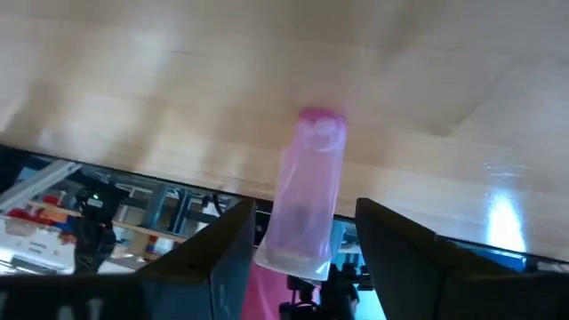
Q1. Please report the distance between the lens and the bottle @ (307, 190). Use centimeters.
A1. The z-distance from the camera to the bottle @ (307, 190) is 11.4 cm.

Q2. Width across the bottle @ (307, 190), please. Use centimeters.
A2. The estimated width of the bottle @ (307, 190) is 2.5 cm.

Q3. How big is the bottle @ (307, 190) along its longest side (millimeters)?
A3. The overall length of the bottle @ (307, 190) works out to 67 mm.

